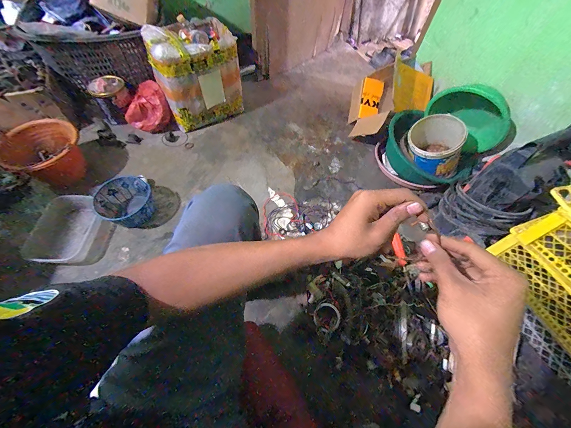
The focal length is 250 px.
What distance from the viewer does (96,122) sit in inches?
42.64

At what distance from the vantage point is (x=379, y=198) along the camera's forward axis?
0.998ft

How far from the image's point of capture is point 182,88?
1002 millimetres

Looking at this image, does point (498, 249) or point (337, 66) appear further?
point (337, 66)

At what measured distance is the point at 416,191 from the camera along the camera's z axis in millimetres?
1037

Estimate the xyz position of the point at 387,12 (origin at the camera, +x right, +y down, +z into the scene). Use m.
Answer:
(0.668, -1.321, 1.663)

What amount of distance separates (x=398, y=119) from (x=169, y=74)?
0.898 meters

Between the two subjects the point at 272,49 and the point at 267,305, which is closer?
the point at 267,305

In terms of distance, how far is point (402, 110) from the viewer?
101.1 centimetres

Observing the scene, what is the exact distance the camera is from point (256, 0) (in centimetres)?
115.9

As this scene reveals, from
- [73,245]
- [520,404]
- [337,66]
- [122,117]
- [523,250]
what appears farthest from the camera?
[337,66]

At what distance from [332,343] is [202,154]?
0.858 metres

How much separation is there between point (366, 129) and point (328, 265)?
649 mm

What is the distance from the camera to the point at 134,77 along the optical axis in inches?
44.46

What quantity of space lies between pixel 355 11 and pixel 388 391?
6.426 ft

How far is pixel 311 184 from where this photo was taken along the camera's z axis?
1.054m

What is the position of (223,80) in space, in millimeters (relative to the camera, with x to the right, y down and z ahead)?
(-257, -552, 1046)

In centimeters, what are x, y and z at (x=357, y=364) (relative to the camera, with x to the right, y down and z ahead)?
(19.6, 41.3, 69.2)

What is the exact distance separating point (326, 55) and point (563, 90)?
114.3 centimetres

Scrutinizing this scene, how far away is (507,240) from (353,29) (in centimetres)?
162.5

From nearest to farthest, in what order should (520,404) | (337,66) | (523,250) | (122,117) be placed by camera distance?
(523,250)
(520,404)
(122,117)
(337,66)

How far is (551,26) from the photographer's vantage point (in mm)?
745

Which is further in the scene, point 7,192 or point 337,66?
point 337,66
